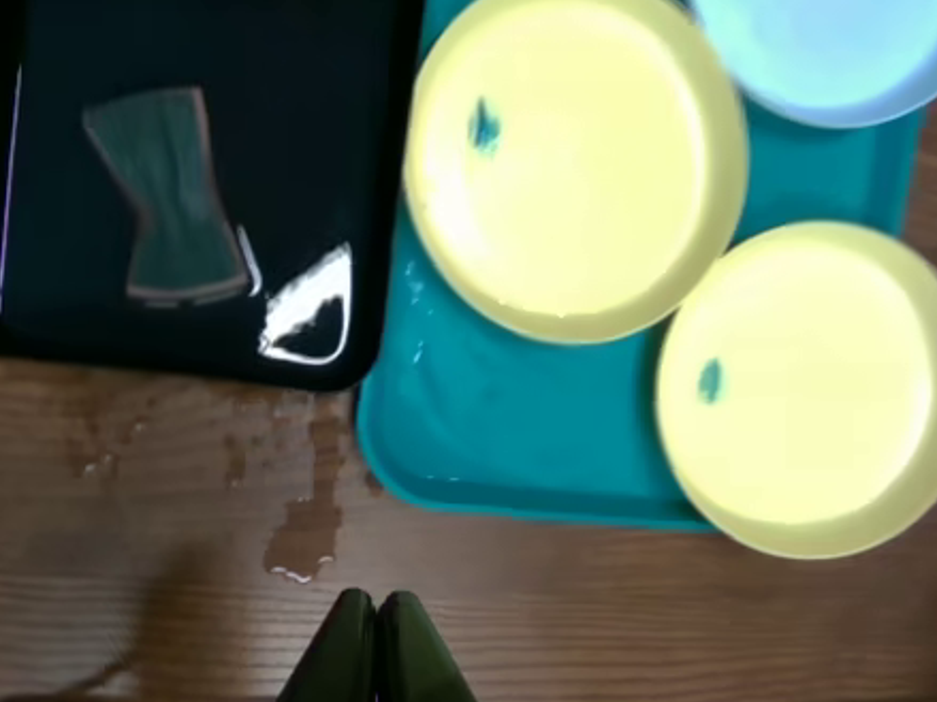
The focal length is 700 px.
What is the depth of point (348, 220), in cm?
35.1
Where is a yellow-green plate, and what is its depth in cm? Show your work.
Location: (818, 357)
Opposite edges: (818, 222), (818, 557)
Size in pixels = 557 - 222 = 335 px
Actual size ~ 18.9 cm
Distance from the camera = focal length * actual size / size in pixels = 700 * 18.9 / 335 = 39.5 cm
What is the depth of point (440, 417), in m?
0.373
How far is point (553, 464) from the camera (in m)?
0.387
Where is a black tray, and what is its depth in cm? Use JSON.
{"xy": [293, 56], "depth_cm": 33.8}
